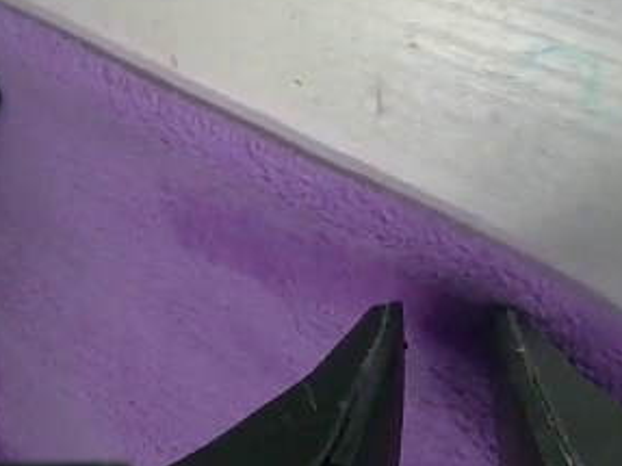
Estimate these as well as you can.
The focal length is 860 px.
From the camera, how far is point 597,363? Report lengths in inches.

about 5.4 inches

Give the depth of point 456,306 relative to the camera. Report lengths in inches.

about 6.0 inches

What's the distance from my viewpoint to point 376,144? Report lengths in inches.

about 6.2 inches

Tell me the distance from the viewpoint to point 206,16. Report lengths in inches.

about 6.8 inches

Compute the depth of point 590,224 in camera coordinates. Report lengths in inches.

about 5.3 inches

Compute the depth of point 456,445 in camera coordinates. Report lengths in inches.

about 6.4 inches

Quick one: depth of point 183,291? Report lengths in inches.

about 7.8 inches

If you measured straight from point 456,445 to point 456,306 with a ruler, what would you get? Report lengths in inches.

about 1.2 inches

